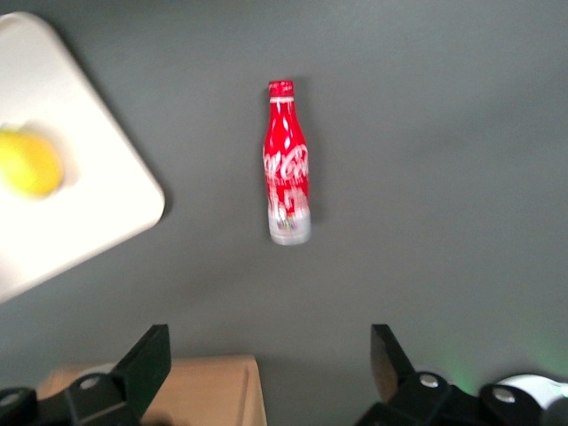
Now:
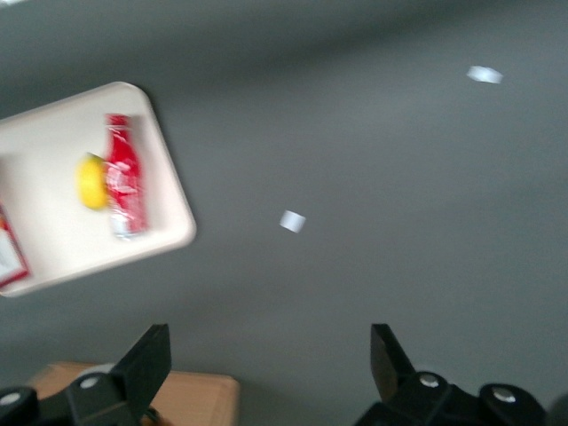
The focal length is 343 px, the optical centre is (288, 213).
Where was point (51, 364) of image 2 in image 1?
[46, 373]
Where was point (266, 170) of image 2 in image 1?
[242, 109]
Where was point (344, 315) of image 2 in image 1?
[369, 273]
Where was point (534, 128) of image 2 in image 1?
out of view
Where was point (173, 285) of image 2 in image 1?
[158, 270]
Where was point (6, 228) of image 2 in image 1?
out of view
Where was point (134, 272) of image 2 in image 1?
[108, 263]
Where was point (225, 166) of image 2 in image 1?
[187, 112]
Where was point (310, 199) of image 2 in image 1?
[306, 138]
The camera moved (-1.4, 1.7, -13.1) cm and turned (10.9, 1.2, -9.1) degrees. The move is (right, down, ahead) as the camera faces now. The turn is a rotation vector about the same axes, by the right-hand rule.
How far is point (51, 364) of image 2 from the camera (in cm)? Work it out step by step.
Same point in image 1: (46, 373)
Lens distortion: small
With the camera's turn undone = (46, 373) rotated by (-10.9, -1.2, 9.1) degrees = (-22, 416)
Parallax in x = -22 - 51 = -73 px
Pixels from centre = -22 - 288 = -310 px
Depth = (focal length · move right - pixels from centre · move ahead) / parallax = (343 · (-1.4) - (-310) · (-13.1)) / (-73) = (-480.2 - 4061) / (-73) = -4541.2 / (-73) = 62.2 cm
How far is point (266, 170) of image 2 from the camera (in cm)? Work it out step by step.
Same point in image 1: (242, 109)
Lens distortion: small
With the camera's turn undone = (242, 109) rotated by (-10.9, -1.2, 9.1) degrees = (248, 171)
Parallax in x = 248 - 266 = -18 px
Pixels from centre = 248 - 288 = -40 px
Depth = (focal length · move right - pixels from centre · move ahead) / parallax = (343 · (-1.4) - (-40) · (-13.1)) / (-18) = (-480.2 - 524) / (-18) = -1004.2 / (-18) = 55.8 cm
